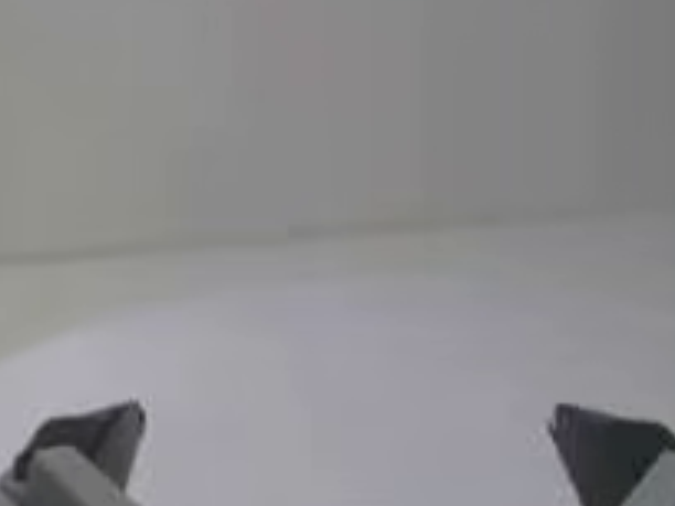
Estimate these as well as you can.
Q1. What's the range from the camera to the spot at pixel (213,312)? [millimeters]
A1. 460

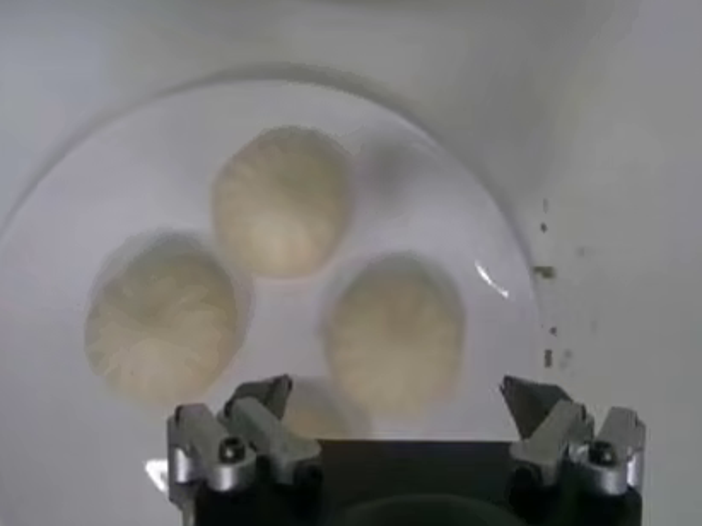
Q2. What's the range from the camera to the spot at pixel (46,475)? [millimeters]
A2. 306

